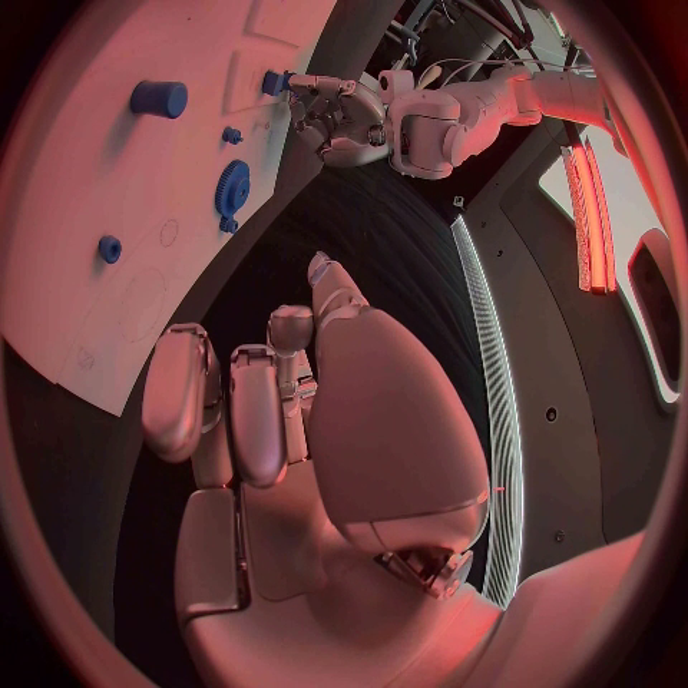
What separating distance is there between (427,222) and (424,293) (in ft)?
3.775

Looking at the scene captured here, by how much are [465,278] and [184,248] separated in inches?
100.97

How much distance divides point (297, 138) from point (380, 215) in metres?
1.157

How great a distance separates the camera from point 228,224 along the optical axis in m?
0.214

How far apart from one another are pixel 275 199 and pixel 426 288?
1.180 meters

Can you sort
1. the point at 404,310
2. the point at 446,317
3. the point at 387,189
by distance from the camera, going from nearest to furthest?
the point at 404,310 → the point at 446,317 → the point at 387,189

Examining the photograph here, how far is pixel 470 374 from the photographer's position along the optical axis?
1286mm

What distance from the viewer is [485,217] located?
1943 mm

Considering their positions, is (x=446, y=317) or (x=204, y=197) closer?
(x=204, y=197)

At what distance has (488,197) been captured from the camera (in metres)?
1.955

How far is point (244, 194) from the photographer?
202mm

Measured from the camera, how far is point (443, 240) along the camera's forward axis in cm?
201.9

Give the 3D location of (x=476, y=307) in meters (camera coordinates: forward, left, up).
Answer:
(1.731, -1.479, 0.317)

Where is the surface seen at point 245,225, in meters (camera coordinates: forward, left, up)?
(0.308, 0.168, 0.175)

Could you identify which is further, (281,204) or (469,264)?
(469,264)

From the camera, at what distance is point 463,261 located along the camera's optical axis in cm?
212.0

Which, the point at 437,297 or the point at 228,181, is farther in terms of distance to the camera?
the point at 437,297

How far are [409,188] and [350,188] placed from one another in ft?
4.664

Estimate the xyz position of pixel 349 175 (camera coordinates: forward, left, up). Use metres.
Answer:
(1.303, -0.093, 1.066)

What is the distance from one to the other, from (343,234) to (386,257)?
12.31 inches

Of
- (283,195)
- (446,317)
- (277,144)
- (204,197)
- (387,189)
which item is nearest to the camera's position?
(204,197)

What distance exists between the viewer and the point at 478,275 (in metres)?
1.832

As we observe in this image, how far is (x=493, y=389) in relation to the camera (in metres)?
1.312
